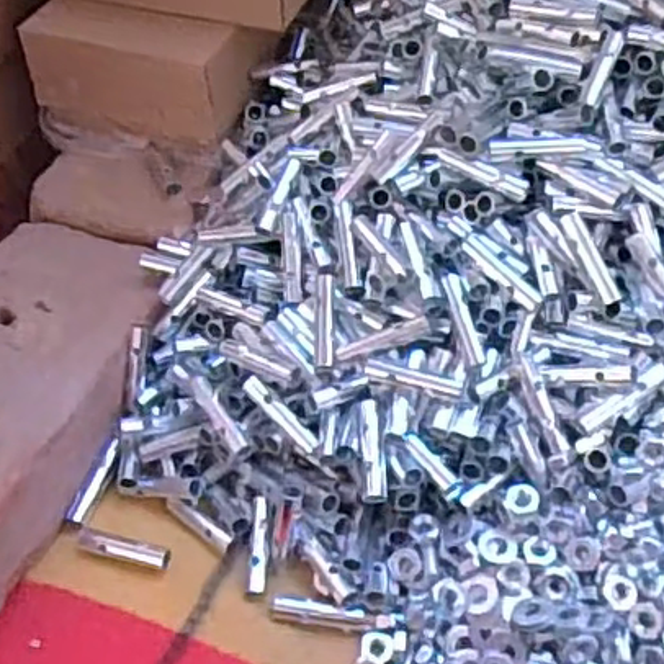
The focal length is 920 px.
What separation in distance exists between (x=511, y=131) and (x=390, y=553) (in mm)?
201

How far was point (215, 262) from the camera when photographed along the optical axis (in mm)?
465

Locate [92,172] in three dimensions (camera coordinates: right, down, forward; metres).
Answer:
(-0.142, -0.094, 0.540)

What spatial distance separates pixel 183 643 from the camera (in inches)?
15.86

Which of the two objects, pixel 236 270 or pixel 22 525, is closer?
pixel 22 525

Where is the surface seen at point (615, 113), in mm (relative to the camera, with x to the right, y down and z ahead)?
(133, -102, 422)

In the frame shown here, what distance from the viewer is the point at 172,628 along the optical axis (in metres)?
0.407

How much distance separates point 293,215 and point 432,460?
139mm

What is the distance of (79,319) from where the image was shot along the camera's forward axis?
0.469 metres

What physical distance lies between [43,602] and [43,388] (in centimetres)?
9.5

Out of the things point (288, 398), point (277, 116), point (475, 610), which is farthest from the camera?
point (277, 116)

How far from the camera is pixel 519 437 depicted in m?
0.397

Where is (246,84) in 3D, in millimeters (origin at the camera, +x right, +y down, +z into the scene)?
(-51, -146, 532)

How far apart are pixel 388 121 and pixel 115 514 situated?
0.761ft

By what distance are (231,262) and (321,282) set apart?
0.058m

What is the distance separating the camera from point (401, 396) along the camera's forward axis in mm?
405

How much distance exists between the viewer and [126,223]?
515 mm

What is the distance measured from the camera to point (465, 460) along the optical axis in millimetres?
397

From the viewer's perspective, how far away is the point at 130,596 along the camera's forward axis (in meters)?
0.418

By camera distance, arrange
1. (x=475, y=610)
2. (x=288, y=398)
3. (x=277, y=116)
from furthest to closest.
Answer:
(x=277, y=116) → (x=288, y=398) → (x=475, y=610)

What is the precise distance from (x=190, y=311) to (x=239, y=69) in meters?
0.153

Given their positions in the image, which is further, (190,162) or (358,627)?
(190,162)

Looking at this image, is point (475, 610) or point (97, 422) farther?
point (97, 422)
